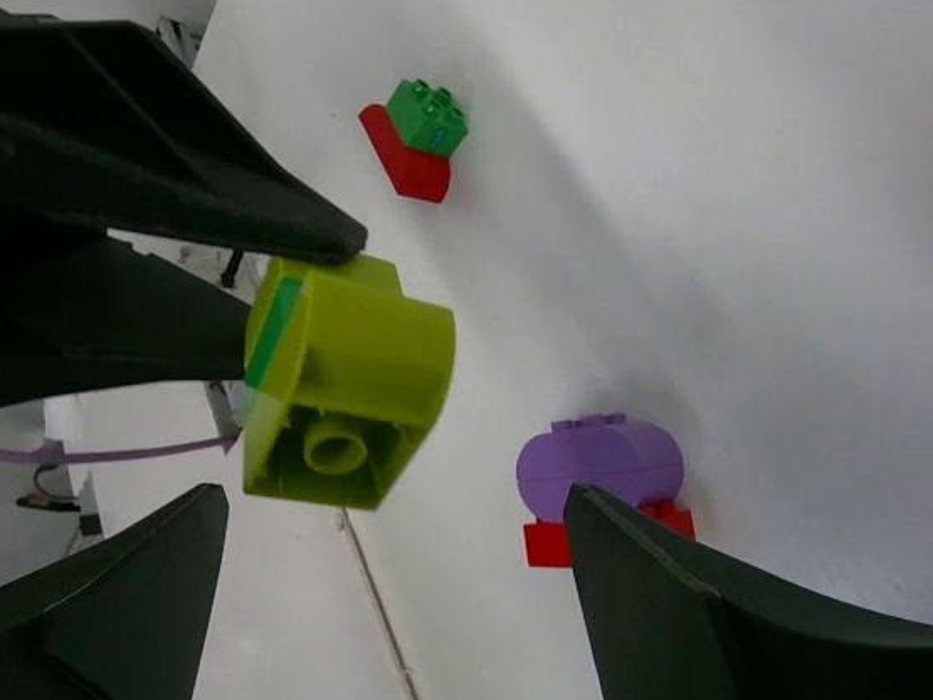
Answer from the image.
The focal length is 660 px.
Sliding the purple lego seen at (617, 453) straight sideways in the image until it meets the green brick seen at (426, 116), which direction would it travel: left or right?
Answer: Left.
To bring the green brick seen at (426, 116) horizontally closer to the purple lego seen at (617, 453), is moving it rightward in the image the wrong way?
Answer: No.
